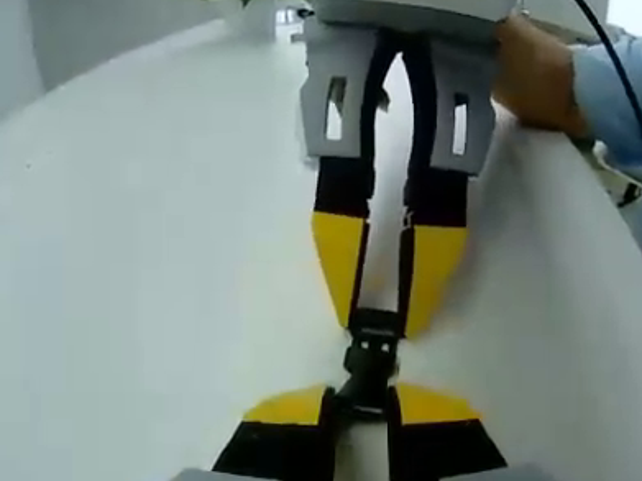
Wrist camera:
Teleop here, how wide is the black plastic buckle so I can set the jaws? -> The span of the black plastic buckle from edge to edge is 0.8 inches.
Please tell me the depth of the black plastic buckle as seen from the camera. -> The depth of the black plastic buckle is 5.5 inches.
